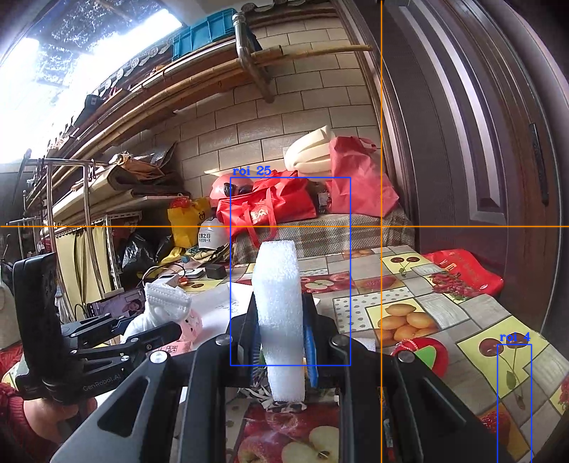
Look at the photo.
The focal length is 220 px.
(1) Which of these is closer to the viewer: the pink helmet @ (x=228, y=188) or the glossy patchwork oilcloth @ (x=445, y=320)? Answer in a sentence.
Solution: In the comparison between the pink helmet @ (x=228, y=188) and the glossy patchwork oilcloth @ (x=445, y=320), the closer to the camera is the glossy patchwork oilcloth.
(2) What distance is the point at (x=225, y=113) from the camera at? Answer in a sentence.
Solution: The depth of the point at (x=225, y=113) is 115.3 cm.
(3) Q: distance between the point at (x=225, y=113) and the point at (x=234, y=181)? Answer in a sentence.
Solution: The straight-line distance between the point at (x=225, y=113) and the point at (x=234, y=181) is 53.0 cm.
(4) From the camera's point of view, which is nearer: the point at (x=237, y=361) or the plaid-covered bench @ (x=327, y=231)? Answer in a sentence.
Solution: Of the plaid-covered bench @ (x=327, y=231) and the point at (x=237, y=361), the one nearer the lens is the point at (x=237, y=361).
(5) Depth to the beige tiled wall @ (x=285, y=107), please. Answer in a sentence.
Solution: The distance between the lens and the beige tiled wall @ (x=285, y=107) is 109.0 cm.
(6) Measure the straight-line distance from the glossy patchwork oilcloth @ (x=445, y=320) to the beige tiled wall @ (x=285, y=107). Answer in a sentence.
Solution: From the glossy patchwork oilcloth @ (x=445, y=320) to the beige tiled wall @ (x=285, y=107) it is 124.5 cm.
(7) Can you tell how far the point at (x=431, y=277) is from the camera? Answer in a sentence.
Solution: From the viewpoint of this photo, the point at (x=431, y=277) is 39.2 cm away.
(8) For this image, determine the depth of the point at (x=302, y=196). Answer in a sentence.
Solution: The z-distance from the camera to the point at (x=302, y=196) is 85.8 cm.
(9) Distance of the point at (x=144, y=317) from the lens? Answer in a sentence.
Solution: The depth at the point at (x=144, y=317) is 16.9 cm.
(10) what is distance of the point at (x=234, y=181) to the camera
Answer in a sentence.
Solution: The z-distance from the camera to the point at (x=234, y=181) is 101.0 cm.
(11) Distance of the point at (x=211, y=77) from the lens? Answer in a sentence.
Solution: The point at (x=211, y=77) sits 75.9 cm from the camera.
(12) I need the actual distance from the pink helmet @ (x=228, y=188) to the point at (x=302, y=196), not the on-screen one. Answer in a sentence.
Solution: The Euclidean distance from the pink helmet @ (x=228, y=188) to the point at (x=302, y=196) measures 36.0 cm.
